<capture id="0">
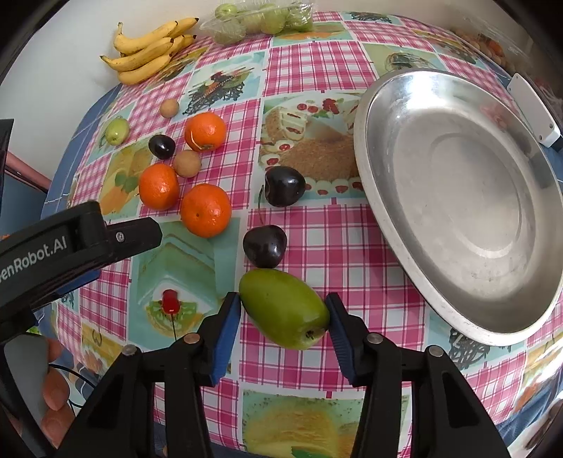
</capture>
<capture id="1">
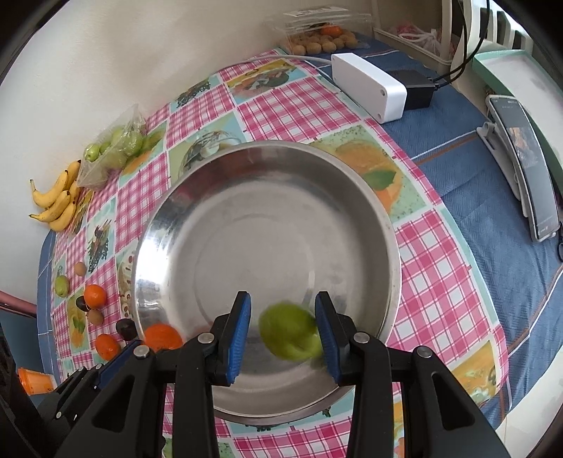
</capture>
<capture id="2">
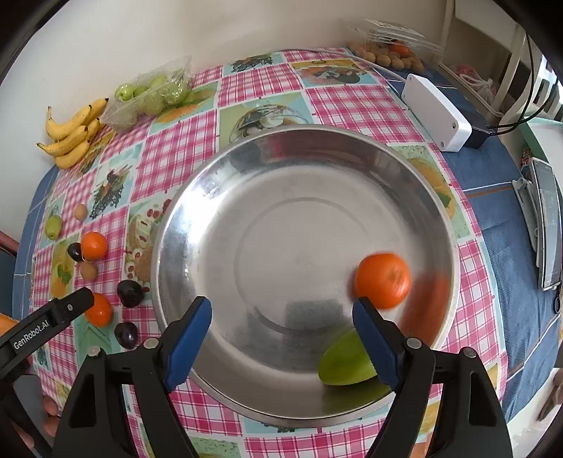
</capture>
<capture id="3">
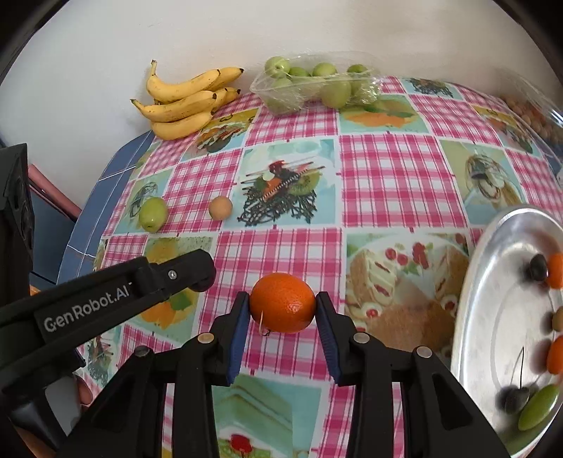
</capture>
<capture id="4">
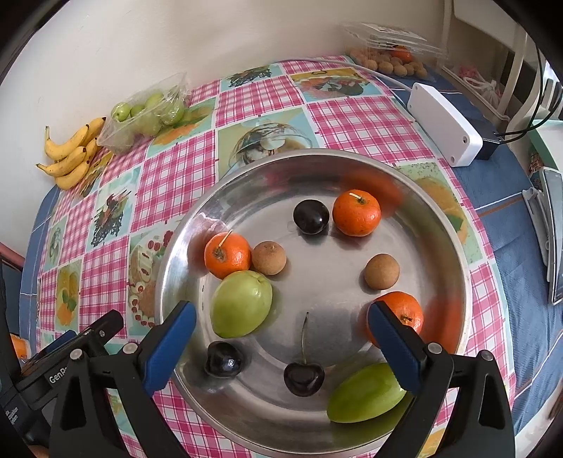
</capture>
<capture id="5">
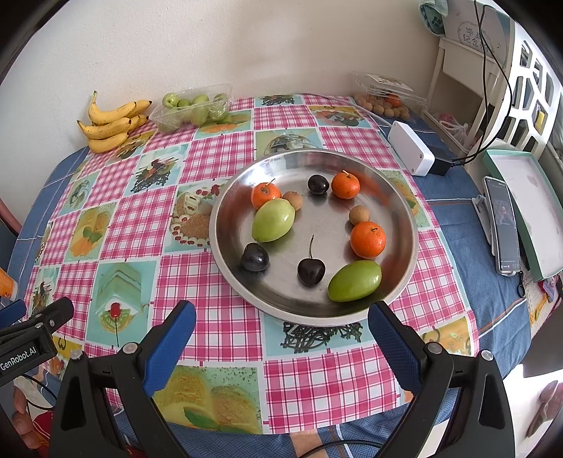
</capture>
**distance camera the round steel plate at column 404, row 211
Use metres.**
It's about 0.224 m away.

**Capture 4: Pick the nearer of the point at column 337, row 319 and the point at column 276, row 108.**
The point at column 337, row 319 sits closer.

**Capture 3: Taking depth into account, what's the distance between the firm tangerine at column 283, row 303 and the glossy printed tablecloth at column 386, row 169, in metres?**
I get 0.168 m.

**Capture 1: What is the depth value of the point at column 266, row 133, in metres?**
0.225 m, roughly.

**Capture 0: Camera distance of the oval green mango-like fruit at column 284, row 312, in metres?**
Approximately 0.098 m.

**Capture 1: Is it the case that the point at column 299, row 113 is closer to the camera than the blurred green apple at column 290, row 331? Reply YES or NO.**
NO

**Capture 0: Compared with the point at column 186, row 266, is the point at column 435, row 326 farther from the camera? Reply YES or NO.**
NO

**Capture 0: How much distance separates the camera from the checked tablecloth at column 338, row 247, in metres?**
The checked tablecloth at column 338, row 247 sits about 0.132 m away.

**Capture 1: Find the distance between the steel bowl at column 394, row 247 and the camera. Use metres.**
0.121 m, roughly.

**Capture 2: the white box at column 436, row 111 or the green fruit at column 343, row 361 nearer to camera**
The nearer one is the green fruit.

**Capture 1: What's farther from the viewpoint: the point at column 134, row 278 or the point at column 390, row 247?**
Probably the point at column 134, row 278.

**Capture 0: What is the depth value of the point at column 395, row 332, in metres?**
About 0.111 m from the camera.

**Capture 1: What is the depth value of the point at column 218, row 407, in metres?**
0.119 m.

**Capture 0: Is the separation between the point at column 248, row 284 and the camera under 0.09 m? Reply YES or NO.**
NO

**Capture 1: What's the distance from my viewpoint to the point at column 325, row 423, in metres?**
0.119 m.

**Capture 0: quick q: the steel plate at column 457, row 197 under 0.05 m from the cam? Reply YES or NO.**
NO

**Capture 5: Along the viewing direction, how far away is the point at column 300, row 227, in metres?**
Roughly 0.251 m from the viewpoint.

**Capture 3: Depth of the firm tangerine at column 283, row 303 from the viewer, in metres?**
About 0.103 m from the camera.

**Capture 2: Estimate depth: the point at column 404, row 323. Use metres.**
I'd say 0.130 m.

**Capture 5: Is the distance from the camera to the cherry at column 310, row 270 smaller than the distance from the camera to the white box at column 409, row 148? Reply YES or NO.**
YES

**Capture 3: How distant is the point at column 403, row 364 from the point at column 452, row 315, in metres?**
Approximately 0.100 m.

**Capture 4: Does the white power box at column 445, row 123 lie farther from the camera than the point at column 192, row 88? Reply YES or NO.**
NO

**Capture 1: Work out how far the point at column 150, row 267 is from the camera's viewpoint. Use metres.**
It's about 0.187 m away.

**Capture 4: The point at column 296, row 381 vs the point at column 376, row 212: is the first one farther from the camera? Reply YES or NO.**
NO

